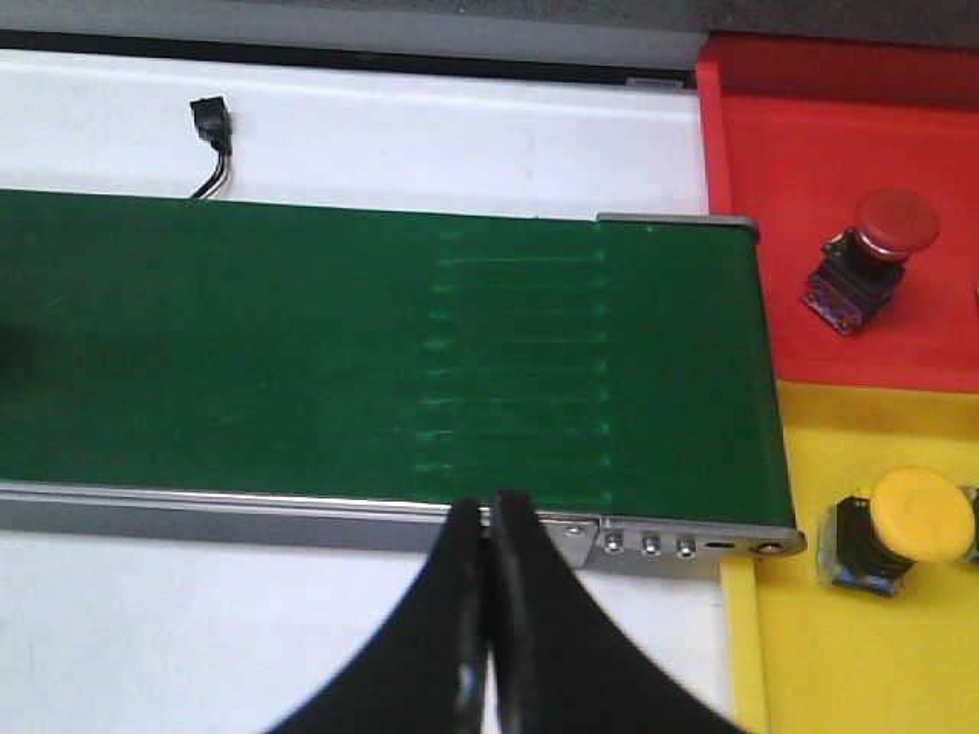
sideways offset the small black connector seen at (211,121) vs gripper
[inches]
left 7.0 inches
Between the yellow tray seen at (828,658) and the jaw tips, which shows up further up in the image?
the jaw tips
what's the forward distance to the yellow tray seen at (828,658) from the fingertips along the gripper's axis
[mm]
166 millimetres
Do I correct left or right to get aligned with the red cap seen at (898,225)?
right
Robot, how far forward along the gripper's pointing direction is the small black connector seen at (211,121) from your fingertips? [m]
0.397 metres
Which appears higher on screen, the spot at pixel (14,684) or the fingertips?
the fingertips
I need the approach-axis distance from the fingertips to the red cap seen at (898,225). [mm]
255 millimetres
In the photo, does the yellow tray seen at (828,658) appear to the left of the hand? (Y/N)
N
